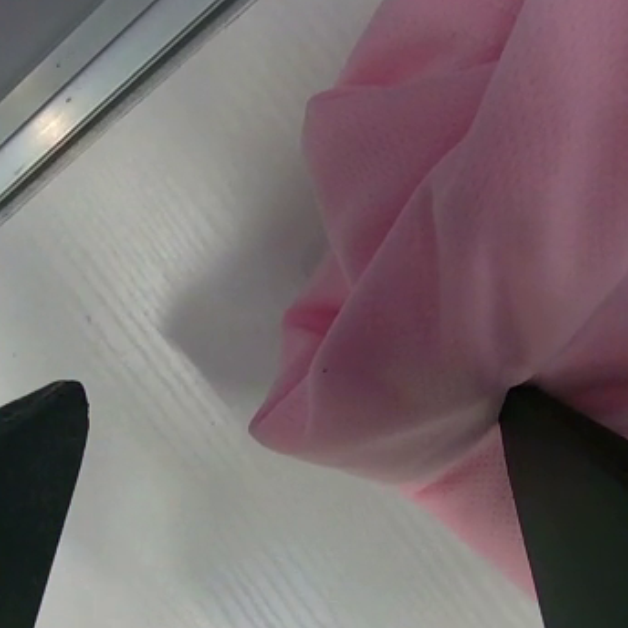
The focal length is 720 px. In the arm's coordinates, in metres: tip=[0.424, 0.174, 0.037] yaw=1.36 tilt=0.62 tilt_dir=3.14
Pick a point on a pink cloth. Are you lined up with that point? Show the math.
Pink cloth: pixel (608, 154)
Going straight down, the gripper lands at: (293, 401)
Gap right in the image ≈ 0.052 m
Gap up in the image ≈ 0.053 m
Image right, in the arm's axes = (cos(yaw), sin(yaw)) = (cos(1.36), sin(1.36)) = (0.209, 0.978)
Image up, in the arm's axes = (-sin(yaw), cos(yaw)) = (-0.978, 0.209)
Move = gap right * image right + gap up * image up = 0.052 * (0.209, 0.978) + 0.053 * (-0.978, 0.209) = (-0.041, 0.062) m
Goal = tip + move = (0.424, 0.174) + (-0.041, 0.062) = (0.383, 0.236) m
Distance to move = sqrt((-0.041)^2 + 0.062^2) = 0.074 m
Lined up (within 0.02 m)? 0.074 >= 0.02, so no
